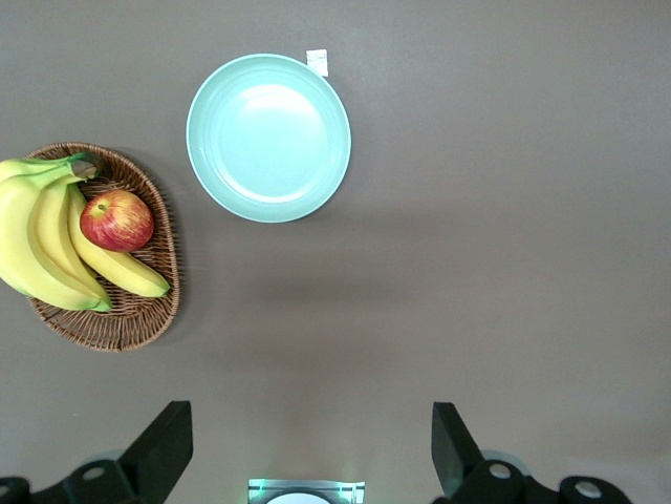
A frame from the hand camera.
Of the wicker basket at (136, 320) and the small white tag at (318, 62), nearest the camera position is the small white tag.
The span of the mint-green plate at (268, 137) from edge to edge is 0.198 meters.
